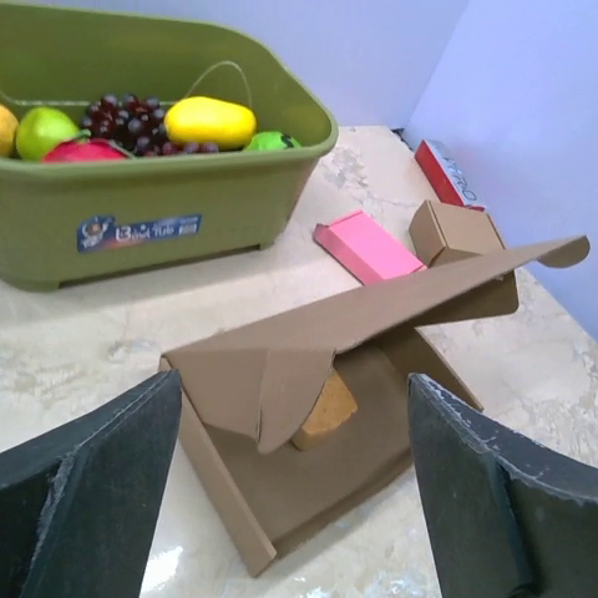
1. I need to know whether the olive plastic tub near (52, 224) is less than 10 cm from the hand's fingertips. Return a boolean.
False
